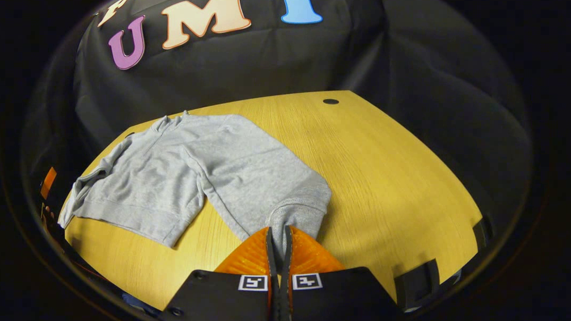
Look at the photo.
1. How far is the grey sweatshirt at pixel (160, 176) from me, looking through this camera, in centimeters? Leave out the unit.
28.2
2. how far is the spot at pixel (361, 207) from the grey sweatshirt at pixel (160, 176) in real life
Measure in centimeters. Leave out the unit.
37.1
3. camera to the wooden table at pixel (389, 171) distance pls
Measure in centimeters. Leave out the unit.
26.3
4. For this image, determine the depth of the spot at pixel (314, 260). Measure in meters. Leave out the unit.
0.089
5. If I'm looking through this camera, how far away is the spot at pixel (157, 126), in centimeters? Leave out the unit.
46.7
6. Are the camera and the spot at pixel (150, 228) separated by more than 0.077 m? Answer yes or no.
Yes.
